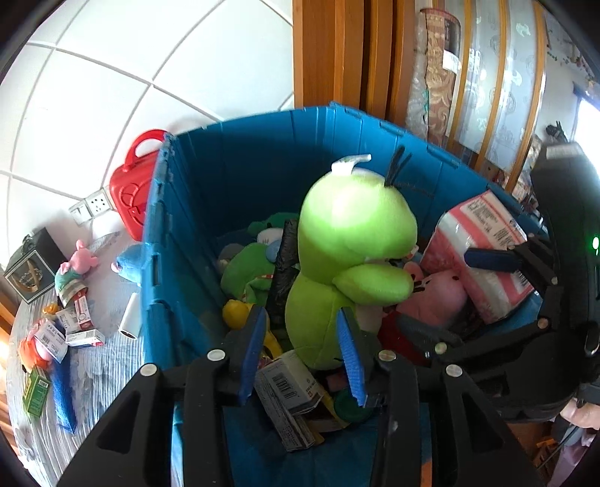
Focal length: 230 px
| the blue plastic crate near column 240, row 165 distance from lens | 48.8 centimetres |
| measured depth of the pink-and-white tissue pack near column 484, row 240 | 15.4 centimetres |
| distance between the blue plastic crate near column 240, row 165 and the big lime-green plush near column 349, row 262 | 40.3 centimetres |
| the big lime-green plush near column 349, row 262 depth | 19.1 centimetres |
